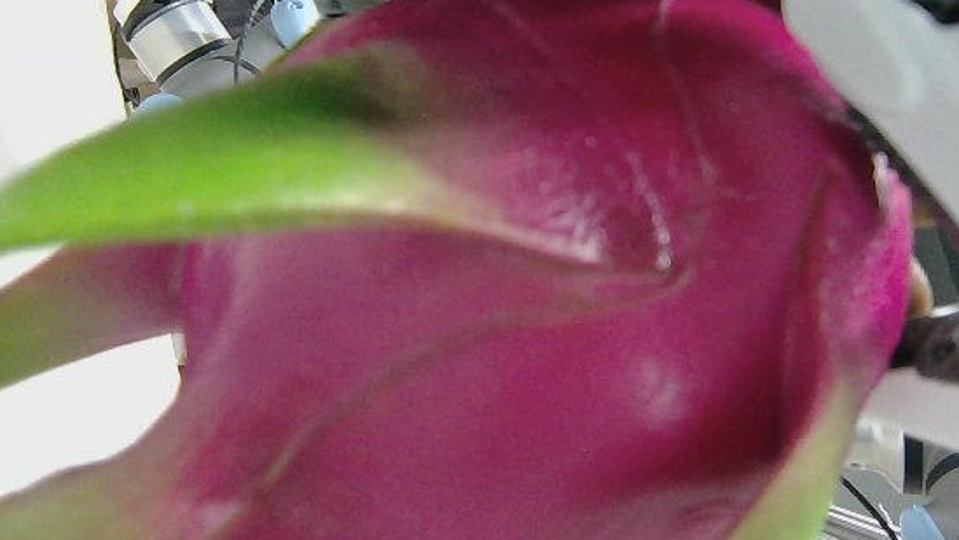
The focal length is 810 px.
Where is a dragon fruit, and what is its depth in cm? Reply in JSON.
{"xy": [530, 275], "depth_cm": 8.6}
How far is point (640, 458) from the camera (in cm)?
8.9
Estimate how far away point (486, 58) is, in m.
0.093
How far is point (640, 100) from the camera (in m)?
0.091
